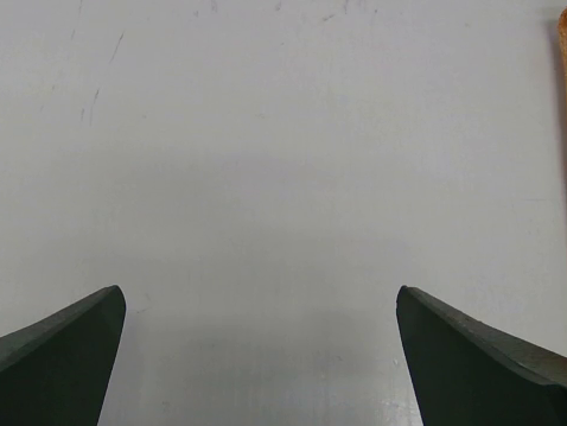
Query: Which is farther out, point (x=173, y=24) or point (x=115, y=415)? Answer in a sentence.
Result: Of point (x=173, y=24) and point (x=115, y=415), the more distant from the viewpoint is point (x=173, y=24).
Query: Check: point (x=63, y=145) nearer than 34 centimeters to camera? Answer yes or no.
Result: yes
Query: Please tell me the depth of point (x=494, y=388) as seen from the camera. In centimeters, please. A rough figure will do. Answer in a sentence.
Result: From the viewpoint of this photo, point (x=494, y=388) is 9 centimeters away.
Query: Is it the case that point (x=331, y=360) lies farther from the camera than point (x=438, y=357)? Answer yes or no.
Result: yes
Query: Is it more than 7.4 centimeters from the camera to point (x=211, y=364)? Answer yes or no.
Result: yes
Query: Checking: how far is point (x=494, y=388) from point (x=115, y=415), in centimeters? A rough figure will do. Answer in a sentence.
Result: The direct distance between point (x=494, y=388) and point (x=115, y=415) works out to 14 centimeters.
